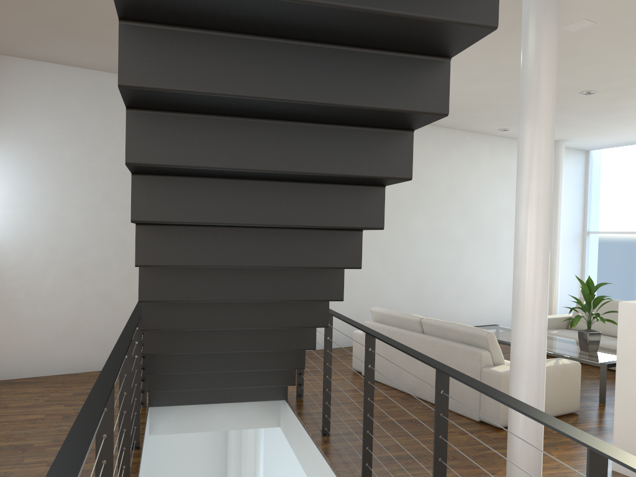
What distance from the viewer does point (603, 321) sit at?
13.6ft

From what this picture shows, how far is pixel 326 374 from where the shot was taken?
3152 millimetres

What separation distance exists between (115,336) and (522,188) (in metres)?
3.46

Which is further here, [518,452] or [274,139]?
[518,452]

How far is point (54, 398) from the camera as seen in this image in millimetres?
3698

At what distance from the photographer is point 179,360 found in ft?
10.2

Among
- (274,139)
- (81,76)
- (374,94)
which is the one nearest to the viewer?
(374,94)

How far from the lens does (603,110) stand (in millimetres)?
5259

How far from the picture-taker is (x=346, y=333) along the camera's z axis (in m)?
5.67

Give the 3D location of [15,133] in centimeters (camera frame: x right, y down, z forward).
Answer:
(-225, -89, 410)

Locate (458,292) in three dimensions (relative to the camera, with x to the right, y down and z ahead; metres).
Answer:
(1.65, 0.46, 6.46)

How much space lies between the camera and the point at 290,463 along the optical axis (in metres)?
5.34

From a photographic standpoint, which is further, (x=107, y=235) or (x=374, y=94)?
(x=107, y=235)

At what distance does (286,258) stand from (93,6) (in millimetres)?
2019

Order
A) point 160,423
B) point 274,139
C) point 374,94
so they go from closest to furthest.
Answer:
point 374,94
point 274,139
point 160,423

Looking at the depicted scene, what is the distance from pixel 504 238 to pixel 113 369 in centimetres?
595

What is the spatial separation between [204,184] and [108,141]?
2.89m

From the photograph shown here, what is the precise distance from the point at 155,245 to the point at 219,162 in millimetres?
598

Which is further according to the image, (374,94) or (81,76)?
(81,76)

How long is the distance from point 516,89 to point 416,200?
1774mm

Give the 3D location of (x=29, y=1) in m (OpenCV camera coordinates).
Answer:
(-1.61, -1.41, 3.08)

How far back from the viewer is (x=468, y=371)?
137 inches

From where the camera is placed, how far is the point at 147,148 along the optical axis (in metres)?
1.64
